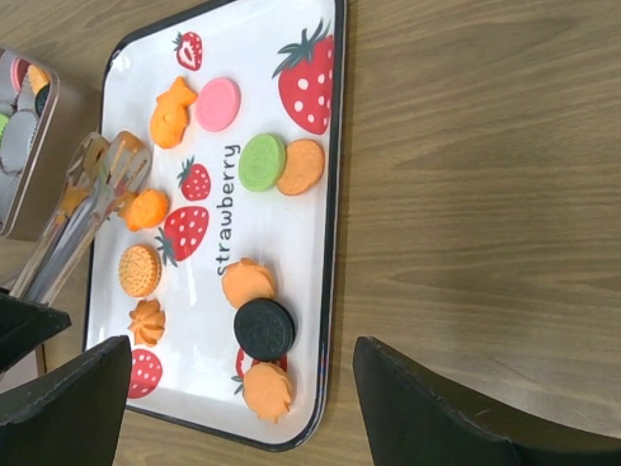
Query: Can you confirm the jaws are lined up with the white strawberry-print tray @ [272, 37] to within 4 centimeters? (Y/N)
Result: N.
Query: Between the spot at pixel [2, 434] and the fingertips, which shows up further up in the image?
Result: The fingertips.
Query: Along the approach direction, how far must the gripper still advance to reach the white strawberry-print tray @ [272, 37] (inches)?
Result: About 12.1 inches.
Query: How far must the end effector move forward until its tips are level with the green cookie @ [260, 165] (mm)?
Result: About 217 millimeters.
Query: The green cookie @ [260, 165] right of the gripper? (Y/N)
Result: Y.
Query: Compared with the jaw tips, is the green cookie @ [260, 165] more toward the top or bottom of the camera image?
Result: Top.
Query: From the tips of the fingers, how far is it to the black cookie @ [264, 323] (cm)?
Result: About 20.3 centimeters.
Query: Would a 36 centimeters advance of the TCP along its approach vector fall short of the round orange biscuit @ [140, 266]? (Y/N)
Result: N.
